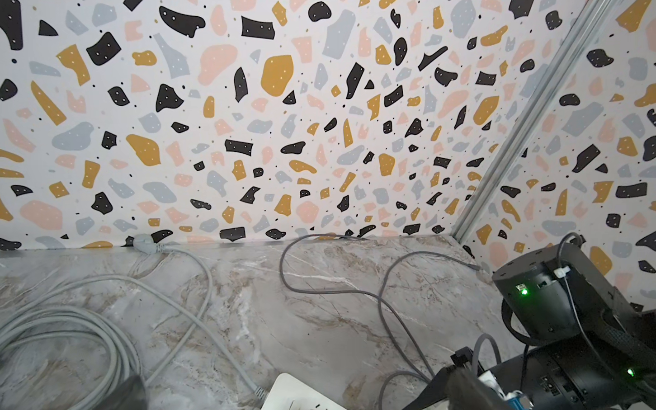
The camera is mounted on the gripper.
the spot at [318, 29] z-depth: 50.6 centimeters.
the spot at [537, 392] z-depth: 27.6 centimeters.
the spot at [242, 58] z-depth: 47.1 centimeters.
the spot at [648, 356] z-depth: 24.7 centimeters.
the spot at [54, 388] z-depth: 34.0 centimeters.
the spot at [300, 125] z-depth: 57.9 centimeters.
